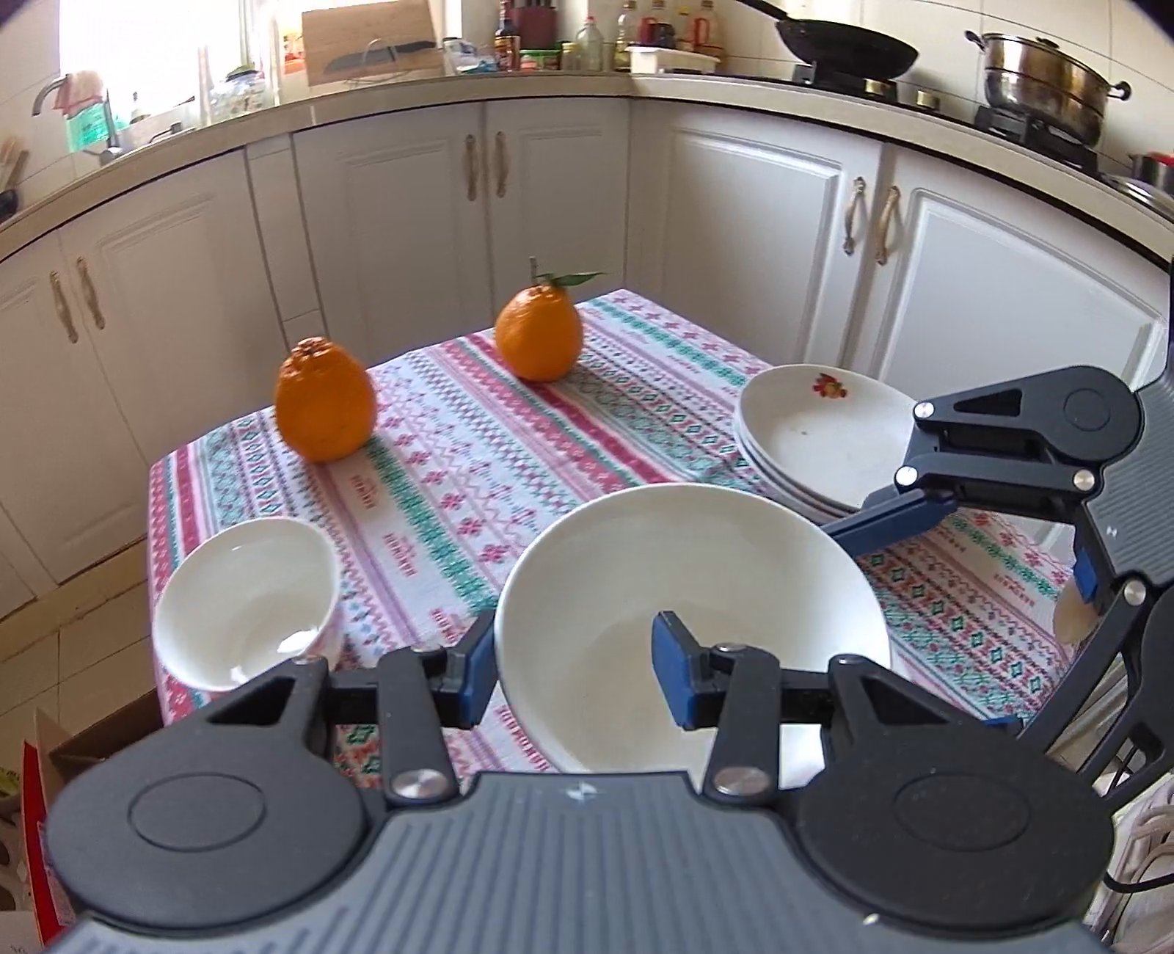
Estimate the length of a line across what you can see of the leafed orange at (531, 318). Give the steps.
Physical size ≈ 7.3 cm
Endpoints: (501, 310), (583, 332)
Size in pixels = √((583 − 501)² + (332 − 310)²) = 85 px
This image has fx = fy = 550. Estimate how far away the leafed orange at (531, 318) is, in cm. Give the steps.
Distance from the camera = focal length × physical size / size in pixels = 550 × 7.3 / 85 = 47.2 cm
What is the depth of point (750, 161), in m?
0.872
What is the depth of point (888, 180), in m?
0.679
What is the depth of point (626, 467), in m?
0.390
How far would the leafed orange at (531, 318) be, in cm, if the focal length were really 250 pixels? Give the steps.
Distance from the camera = focal length × physical size / size in pixels = 250 × 7.3 / 85 = 21.5 cm
